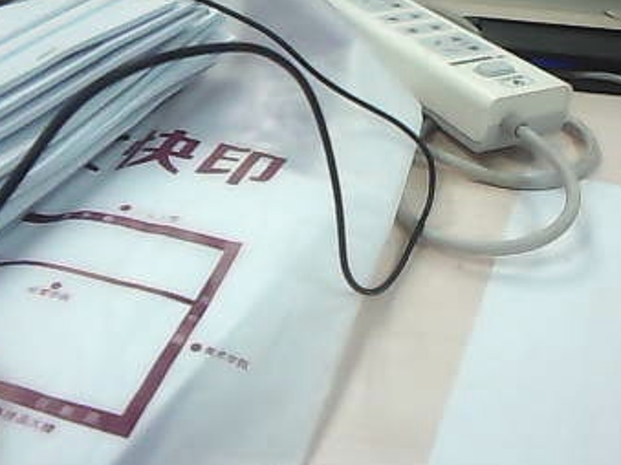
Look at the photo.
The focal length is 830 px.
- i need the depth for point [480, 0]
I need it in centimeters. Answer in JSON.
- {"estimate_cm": 65}
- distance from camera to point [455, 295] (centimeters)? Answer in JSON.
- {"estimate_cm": 36}
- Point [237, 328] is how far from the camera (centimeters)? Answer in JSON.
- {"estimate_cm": 30}
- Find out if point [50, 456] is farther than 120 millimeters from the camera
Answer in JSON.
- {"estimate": true}
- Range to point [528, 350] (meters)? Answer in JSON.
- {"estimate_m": 0.33}
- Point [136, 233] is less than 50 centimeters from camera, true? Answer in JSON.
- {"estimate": true}
